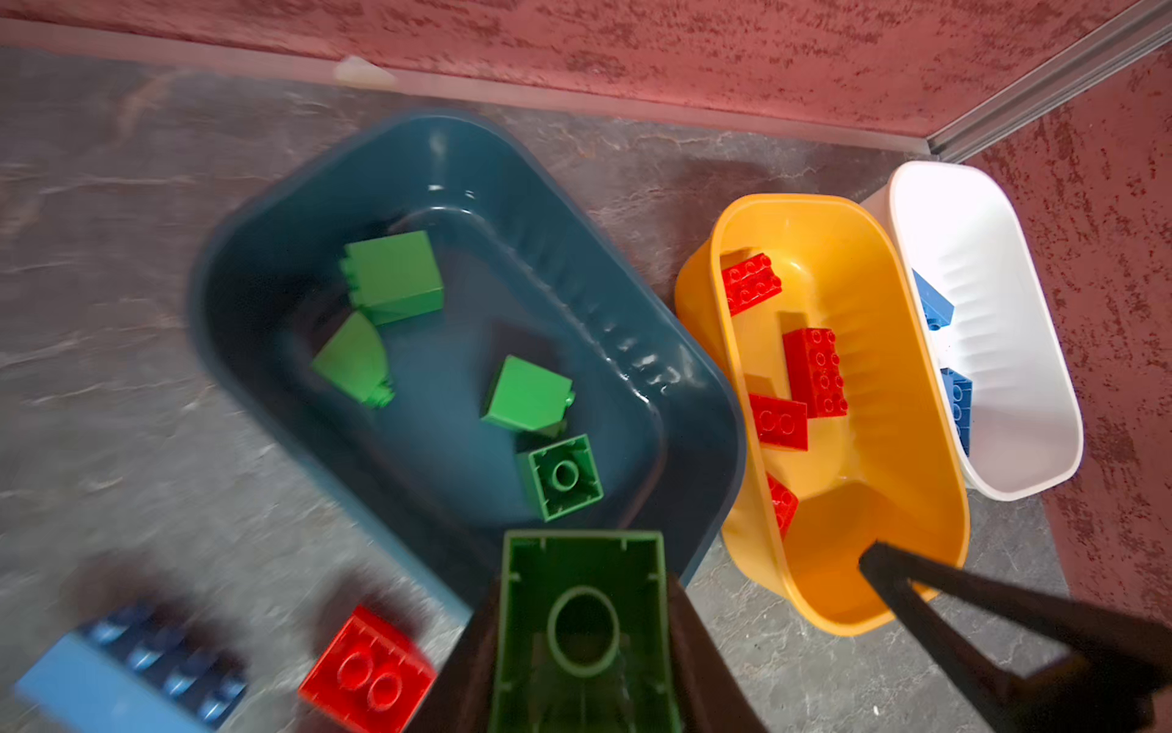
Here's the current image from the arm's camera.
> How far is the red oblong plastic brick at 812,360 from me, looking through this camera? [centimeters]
30.6 centimeters.
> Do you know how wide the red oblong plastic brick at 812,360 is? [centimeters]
3.7 centimeters.
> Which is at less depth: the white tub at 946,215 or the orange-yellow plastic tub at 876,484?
The orange-yellow plastic tub.
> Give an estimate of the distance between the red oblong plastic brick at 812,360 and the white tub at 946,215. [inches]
9.0 inches.
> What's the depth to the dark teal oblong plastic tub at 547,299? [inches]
10.5 inches.
